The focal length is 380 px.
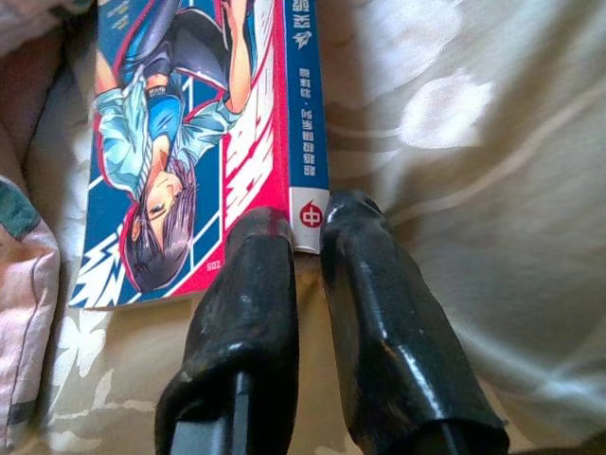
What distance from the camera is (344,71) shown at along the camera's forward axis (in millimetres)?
125

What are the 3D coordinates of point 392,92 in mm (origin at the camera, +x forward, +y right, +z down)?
(116, 29, -40)

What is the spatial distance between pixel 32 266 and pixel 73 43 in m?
0.148

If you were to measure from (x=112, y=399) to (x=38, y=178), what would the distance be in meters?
0.169

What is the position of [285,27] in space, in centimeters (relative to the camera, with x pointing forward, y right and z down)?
(12.7, -0.4, -6.6)

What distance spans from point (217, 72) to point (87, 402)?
0.163 metres

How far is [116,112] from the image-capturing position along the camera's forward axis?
205 mm

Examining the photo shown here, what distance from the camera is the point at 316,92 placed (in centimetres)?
11.9

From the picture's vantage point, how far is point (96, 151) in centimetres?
20.9

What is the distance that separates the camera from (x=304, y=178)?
4.24 inches

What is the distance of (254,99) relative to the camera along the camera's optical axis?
0.134 m

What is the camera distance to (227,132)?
0.478 feet

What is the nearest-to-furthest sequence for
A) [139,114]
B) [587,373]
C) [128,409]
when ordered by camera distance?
1. [587,373]
2. [128,409]
3. [139,114]

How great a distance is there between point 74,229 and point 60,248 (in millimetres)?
16

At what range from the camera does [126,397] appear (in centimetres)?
16.5

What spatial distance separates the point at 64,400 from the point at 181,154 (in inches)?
5.45

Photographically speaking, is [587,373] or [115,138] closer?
[587,373]

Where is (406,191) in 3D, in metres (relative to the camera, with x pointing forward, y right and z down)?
(0.108, 0.031, -0.009)

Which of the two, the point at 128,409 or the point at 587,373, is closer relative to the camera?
the point at 587,373

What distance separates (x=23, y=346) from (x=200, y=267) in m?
0.139

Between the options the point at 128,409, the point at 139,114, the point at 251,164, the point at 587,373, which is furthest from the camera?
the point at 139,114

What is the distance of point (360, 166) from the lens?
0.382 ft

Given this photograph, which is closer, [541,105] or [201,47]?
[541,105]
